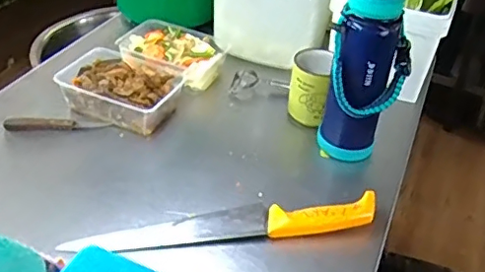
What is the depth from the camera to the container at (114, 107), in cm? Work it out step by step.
Edges: (62, 68), (168, 116)
Physical size across the line of sight ≈ 17.7 cm
Apparent size = √((168 - 62)² + (116 - 68)²) = 116 px
Focal length ≈ 560 px
Depth = focal length × physical size / apparent size = 560 × 17.7 / 116 = 85.4 cm
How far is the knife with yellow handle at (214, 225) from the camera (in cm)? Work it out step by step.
Edges: (60, 244), (376, 209)
Physical size across the line of sight ≈ 37.8 cm
Apparent size = √((376 - 60)² + (244 - 209)²) = 318 px
Depth = focal length × physical size / apparent size = 560 × 37.8 / 318 = 66.6 cm
